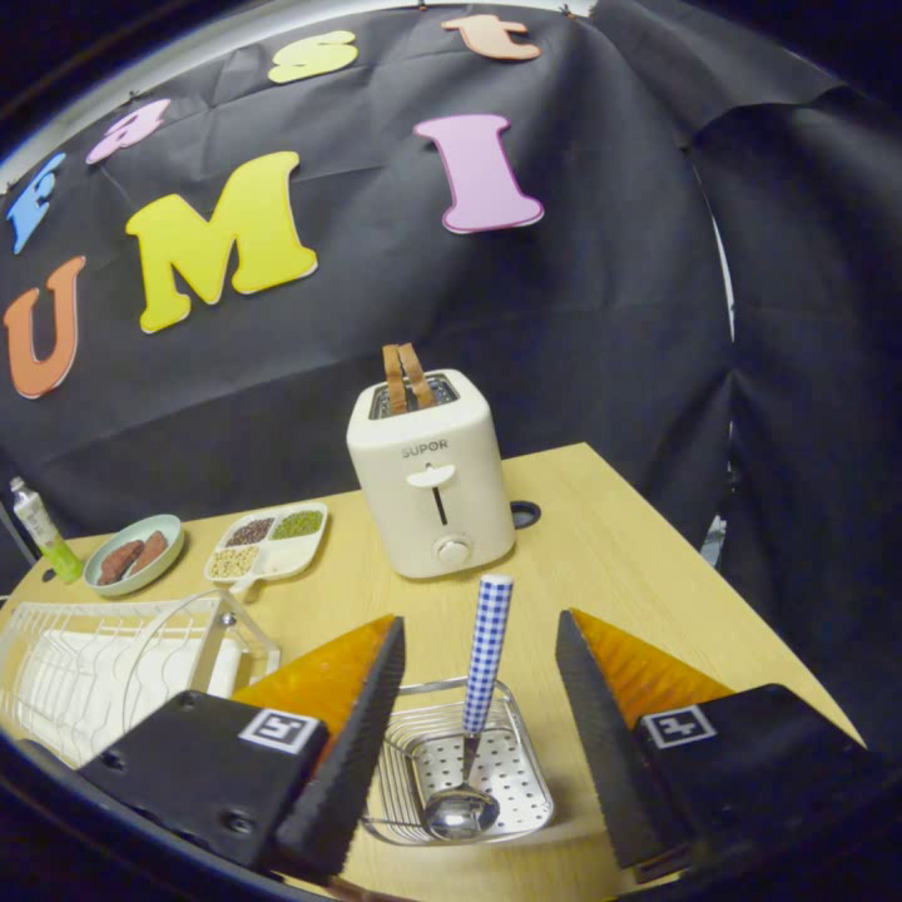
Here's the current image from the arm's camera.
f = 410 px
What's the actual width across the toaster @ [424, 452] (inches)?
Somewhere near 4.8 inches.
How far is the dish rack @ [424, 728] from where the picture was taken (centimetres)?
The camera is 20.5 centimetres from the dish rack @ [424, 728].
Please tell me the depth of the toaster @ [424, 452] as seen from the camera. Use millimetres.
324 millimetres from the camera.
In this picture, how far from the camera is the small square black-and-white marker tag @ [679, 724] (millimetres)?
Close to 59 millimetres.
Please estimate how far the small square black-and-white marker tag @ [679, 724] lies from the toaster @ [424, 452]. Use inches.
~11.3 inches
